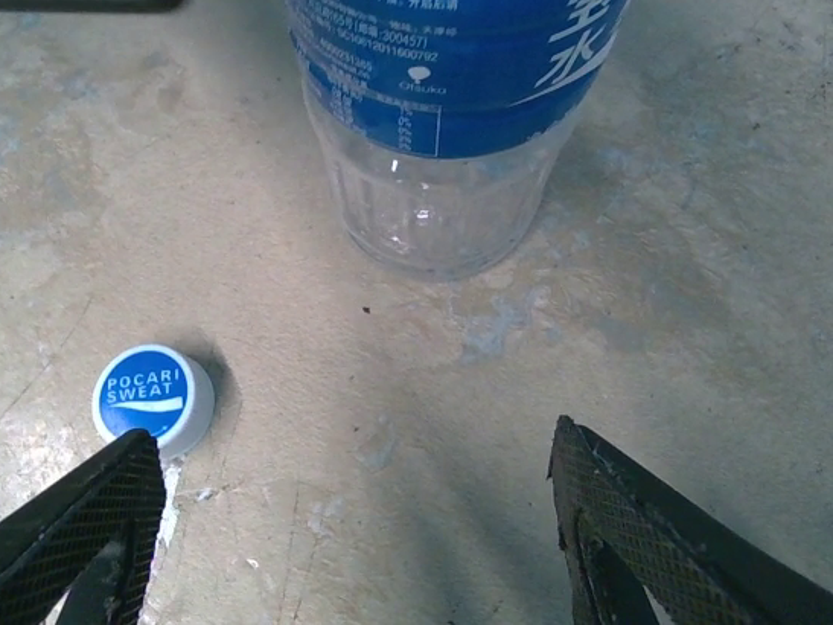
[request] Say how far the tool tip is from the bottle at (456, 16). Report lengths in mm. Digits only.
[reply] 69
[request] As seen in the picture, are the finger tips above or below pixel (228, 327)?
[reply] below
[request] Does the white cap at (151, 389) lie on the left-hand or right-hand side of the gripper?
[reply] left
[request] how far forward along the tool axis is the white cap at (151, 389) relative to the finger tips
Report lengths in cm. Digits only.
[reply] 5.4
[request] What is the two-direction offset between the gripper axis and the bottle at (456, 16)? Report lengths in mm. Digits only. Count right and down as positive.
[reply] [14, -64]
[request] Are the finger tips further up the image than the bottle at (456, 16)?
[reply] no
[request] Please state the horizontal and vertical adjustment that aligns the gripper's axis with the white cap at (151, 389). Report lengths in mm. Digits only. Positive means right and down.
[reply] [-54, 32]
